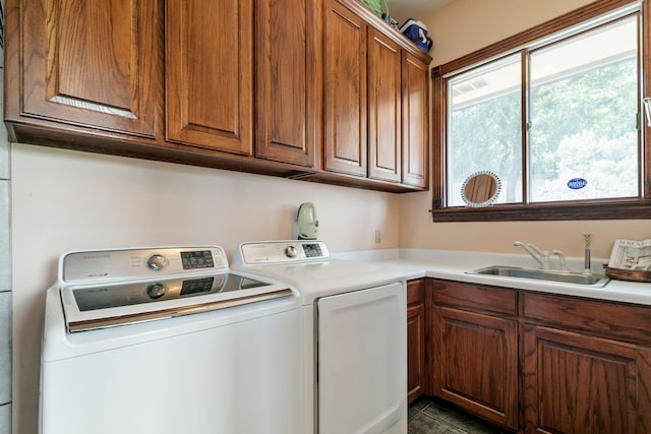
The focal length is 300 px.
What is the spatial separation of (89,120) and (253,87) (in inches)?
26.2

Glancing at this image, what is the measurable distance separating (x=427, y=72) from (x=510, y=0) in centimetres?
66

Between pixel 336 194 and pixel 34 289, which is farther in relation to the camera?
pixel 336 194

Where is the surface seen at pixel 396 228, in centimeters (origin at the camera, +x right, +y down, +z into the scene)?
(62, 10, 264)

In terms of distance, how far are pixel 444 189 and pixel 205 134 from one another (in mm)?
1819

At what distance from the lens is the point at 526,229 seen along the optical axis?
1975mm

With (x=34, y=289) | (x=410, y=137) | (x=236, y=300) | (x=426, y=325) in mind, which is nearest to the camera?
(x=236, y=300)

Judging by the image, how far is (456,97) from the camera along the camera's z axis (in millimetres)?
2410

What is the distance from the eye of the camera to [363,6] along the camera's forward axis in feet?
6.15

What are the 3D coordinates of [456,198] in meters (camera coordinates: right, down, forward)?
(1.03, -0.14, 2.38)

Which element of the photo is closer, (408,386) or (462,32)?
(408,386)

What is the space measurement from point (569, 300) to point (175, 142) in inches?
72.3

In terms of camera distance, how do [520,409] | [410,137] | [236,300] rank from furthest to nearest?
[410,137]
[520,409]
[236,300]

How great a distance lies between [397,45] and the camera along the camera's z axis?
2141mm

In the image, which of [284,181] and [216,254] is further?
[284,181]

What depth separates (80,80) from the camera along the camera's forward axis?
1003 mm

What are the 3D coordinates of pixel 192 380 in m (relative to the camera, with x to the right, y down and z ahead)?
(-0.33, 0.41, 0.76)

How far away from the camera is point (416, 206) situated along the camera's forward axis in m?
2.55

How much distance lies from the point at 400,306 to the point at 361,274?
0.92 ft

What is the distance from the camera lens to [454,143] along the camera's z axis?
2406mm

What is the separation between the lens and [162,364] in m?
0.72

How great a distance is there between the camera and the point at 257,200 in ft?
5.74

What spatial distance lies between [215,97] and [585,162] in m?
2.11
